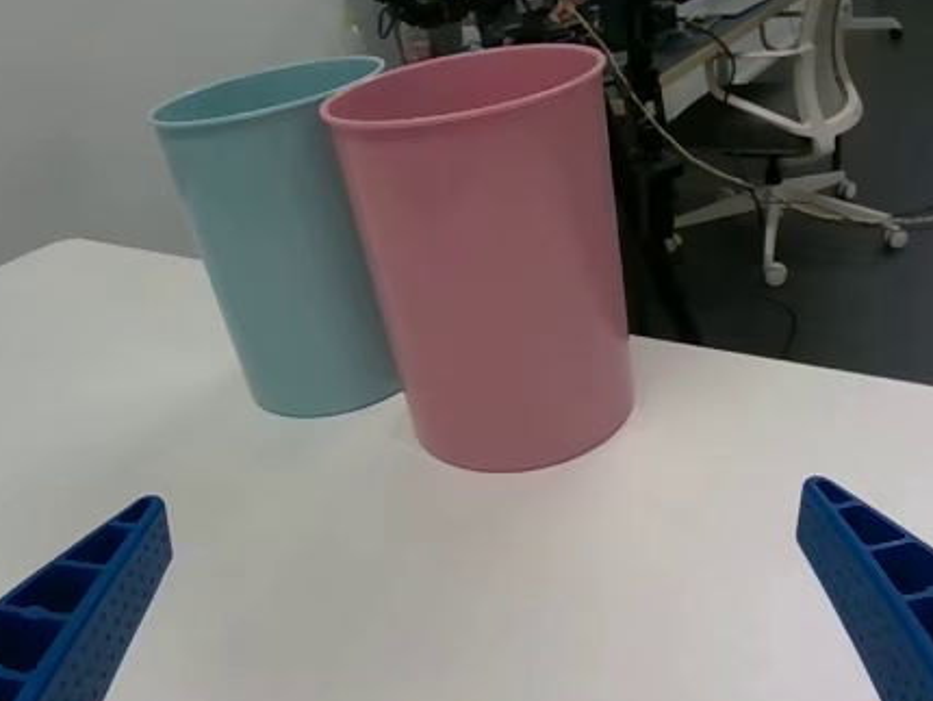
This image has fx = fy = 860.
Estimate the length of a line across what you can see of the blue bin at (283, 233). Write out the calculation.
Physical size ≈ 26.1 cm
Opposite edges: (266, 73), (285, 415)
Size in the image = sqrt((285 - 266)^2 + (415 - 73)^2) = 343 px
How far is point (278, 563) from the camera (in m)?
0.475
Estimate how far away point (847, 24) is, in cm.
482.2
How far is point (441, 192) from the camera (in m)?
0.433
